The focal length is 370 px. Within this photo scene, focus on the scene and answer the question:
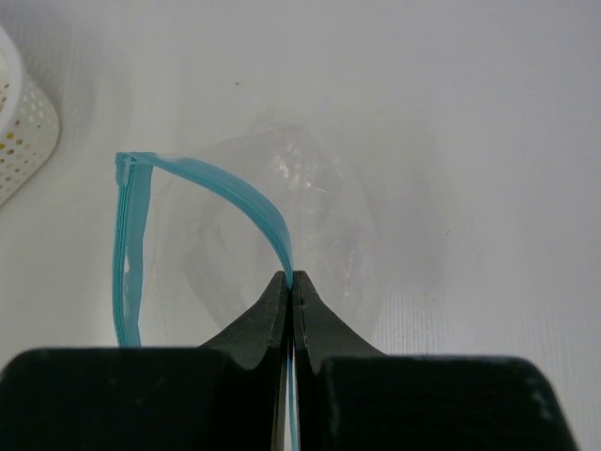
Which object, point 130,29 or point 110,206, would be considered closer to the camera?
point 110,206

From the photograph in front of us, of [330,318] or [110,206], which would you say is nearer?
[330,318]

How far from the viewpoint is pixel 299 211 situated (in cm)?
34.9

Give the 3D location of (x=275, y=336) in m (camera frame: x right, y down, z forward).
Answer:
(-0.006, 0.025, 0.084)

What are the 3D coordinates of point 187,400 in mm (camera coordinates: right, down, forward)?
(-10, 15, 31)

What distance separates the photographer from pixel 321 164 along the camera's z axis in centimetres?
35.7

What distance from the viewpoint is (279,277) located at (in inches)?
5.33

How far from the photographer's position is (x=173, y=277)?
0.346 metres

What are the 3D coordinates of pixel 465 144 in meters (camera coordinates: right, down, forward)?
(0.160, -0.082, 0.354)

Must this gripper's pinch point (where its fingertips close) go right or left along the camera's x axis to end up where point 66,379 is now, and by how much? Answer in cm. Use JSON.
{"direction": "left", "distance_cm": 1.7}

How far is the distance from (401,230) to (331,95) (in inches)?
6.00

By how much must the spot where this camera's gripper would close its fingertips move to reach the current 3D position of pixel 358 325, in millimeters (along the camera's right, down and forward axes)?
(55, 66, 178)

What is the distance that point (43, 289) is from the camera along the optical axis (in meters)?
0.348

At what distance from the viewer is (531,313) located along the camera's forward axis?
323 millimetres

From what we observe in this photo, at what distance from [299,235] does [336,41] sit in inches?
8.21

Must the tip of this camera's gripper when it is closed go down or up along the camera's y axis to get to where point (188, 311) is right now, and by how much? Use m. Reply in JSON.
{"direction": "down", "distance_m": 0.056}

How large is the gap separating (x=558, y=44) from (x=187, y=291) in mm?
443

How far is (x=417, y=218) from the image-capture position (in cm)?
34.3

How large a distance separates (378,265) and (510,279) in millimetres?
118

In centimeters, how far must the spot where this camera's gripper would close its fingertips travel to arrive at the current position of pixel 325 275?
19.1

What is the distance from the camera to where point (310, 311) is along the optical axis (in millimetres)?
100

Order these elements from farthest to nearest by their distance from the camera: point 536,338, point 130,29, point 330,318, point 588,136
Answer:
point 130,29 → point 588,136 → point 536,338 → point 330,318

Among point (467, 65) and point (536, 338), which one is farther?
point (467, 65)

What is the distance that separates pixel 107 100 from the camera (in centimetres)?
38.3

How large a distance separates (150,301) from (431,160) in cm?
29.8

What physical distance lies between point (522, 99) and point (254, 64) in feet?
0.891

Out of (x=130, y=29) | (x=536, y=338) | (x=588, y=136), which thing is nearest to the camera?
(x=536, y=338)
